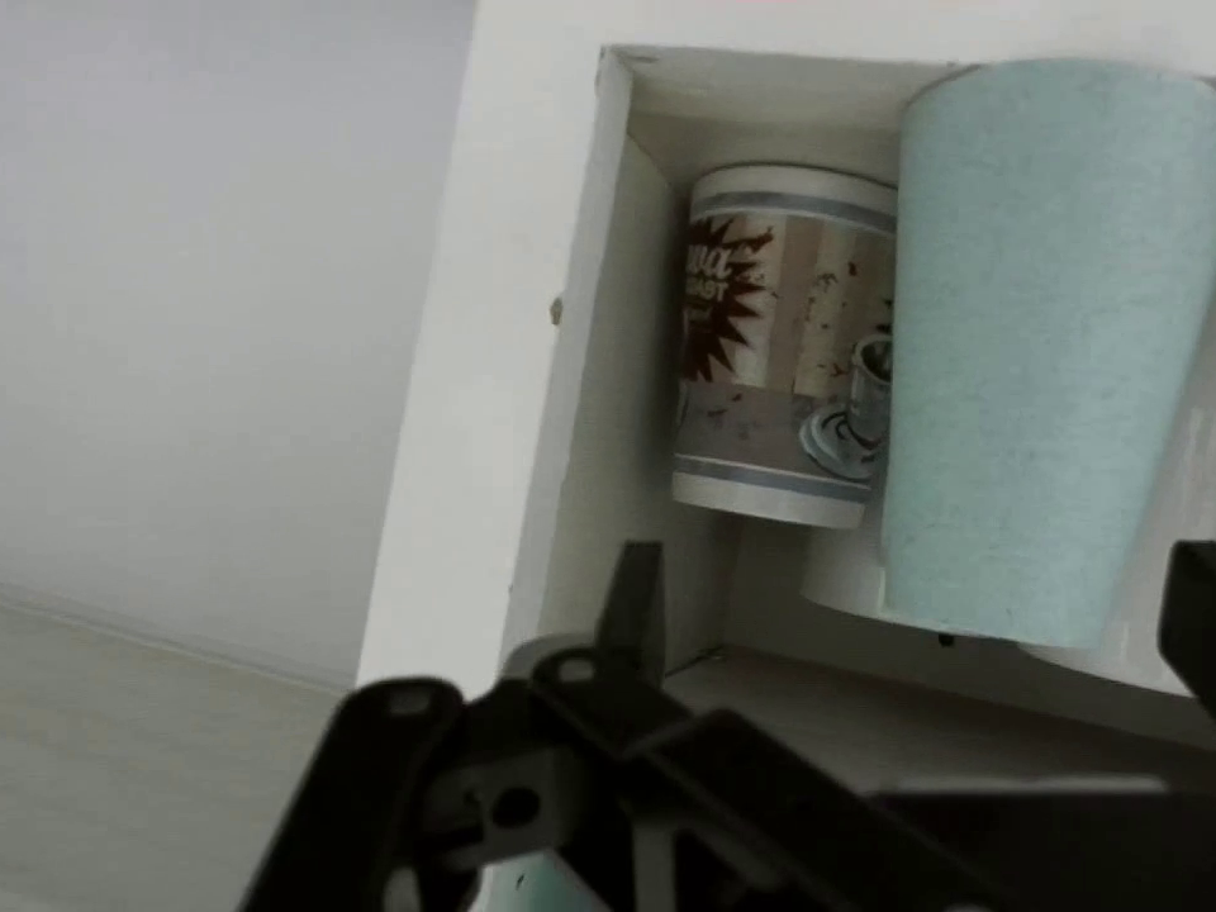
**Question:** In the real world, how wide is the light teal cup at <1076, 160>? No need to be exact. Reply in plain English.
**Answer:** Roughly 0.07 metres.

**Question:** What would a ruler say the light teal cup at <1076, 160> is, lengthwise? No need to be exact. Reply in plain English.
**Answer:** It's about 0.13 metres long.

